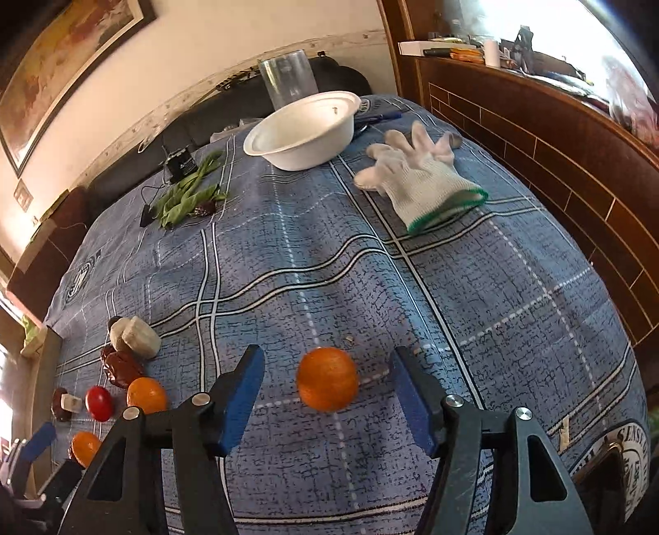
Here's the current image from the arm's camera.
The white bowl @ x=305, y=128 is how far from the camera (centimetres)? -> I'd estimate 30 cm.
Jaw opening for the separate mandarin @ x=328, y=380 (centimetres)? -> Roughly 3 cm.
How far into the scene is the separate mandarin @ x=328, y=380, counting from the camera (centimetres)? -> That's 11 cm.
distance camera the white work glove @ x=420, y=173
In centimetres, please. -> Looks like 18 cm.
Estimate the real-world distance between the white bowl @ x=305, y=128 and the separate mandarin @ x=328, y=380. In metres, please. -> About 0.33 m.
